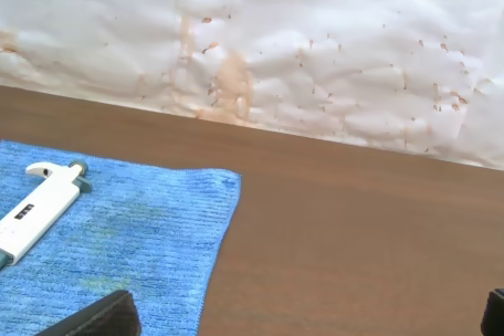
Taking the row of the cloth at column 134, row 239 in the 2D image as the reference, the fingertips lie below it.
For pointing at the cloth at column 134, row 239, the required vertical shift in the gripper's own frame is down.
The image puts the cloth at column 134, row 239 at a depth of 13.2 in.
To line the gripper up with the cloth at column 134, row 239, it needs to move 6.7 in left.
